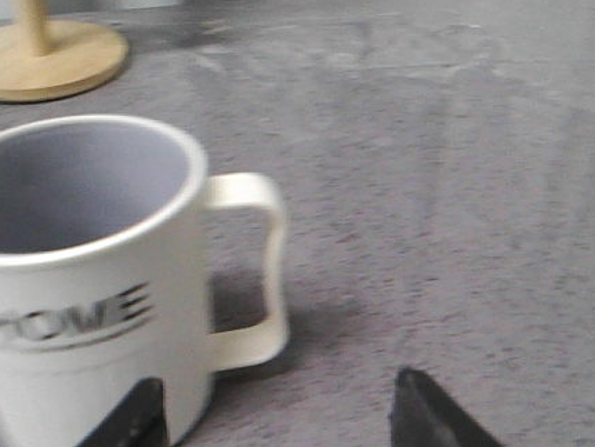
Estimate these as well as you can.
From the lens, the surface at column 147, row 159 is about 22.9 cm away.
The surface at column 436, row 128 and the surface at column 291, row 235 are 13.9 cm apart.
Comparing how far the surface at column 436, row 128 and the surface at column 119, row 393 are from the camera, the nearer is the surface at column 119, row 393.
